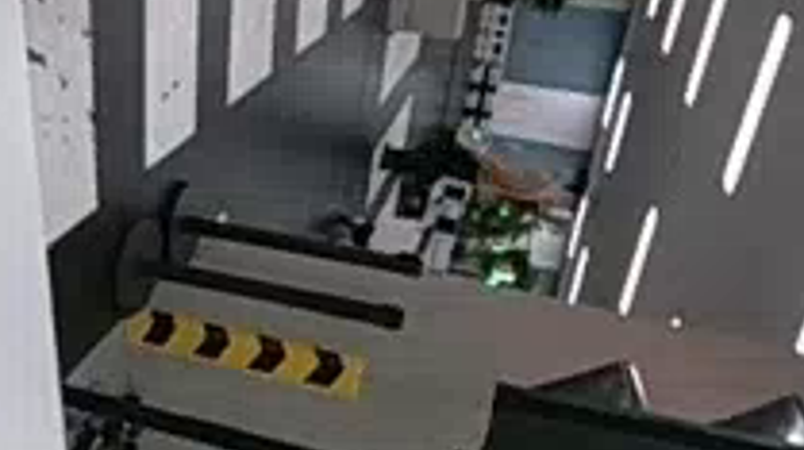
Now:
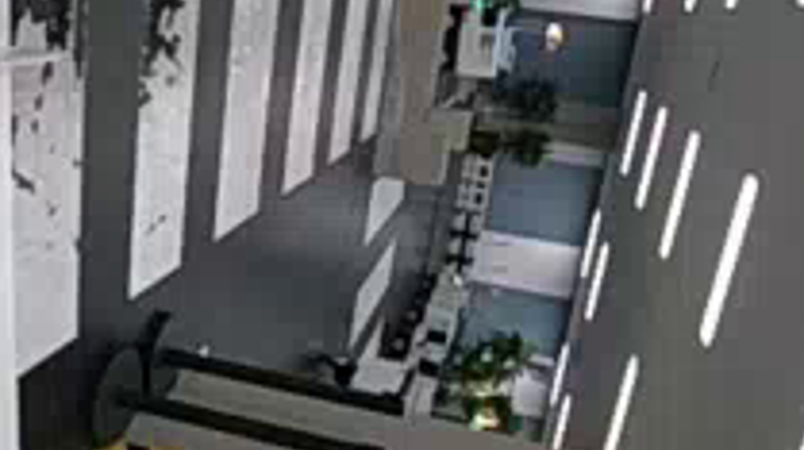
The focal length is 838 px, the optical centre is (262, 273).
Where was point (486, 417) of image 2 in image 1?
[503, 272]
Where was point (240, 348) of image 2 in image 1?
[257, 212]
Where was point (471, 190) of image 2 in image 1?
[489, 40]
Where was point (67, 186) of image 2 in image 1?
[77, 57]
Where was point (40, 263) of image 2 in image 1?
[58, 138]
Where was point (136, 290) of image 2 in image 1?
[152, 159]
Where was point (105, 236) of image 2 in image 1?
[119, 107]
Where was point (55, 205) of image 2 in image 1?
[67, 78]
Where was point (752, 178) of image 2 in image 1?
[785, 20]
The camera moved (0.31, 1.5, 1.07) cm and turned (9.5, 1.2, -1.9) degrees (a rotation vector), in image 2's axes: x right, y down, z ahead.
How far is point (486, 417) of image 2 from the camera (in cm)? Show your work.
Same point in image 1: (503, 272)
Lens distortion: small
Corrected for the turn = (503, 272) rotated by (-9.5, -1.2, 1.9) degrees = (485, 420)
Disparity in y = 420 − 417 = 3 px, too small to triangulate
Estimated depth ≈ 1109.9 cm
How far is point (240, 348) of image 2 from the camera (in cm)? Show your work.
Same point in image 1: (257, 212)
Lens distortion: small
Corrected for the turn = (257, 212) rotated by (-9.5, -1.2, 1.9) degrees = (239, 351)
Disparity in y = 351 − 348 = 3 px, too small to triangulate
Estimated depth ≈ 403.6 cm
